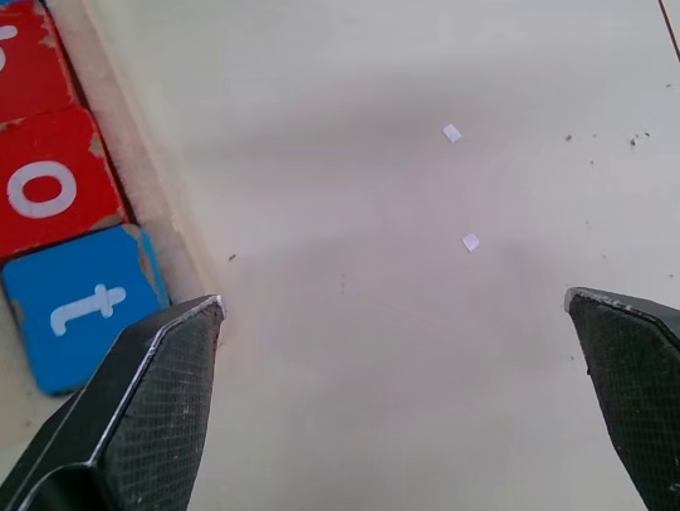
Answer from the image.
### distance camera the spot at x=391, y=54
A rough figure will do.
Its depth is about 6 inches.

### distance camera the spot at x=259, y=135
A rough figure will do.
Its depth is about 6 inches.

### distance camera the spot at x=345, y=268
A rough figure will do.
Its depth is about 6 inches.

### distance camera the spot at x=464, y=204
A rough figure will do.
Its depth is about 6 inches.

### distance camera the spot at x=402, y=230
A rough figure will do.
Its depth is about 6 inches.

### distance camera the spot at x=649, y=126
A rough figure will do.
Its depth is about 7 inches.

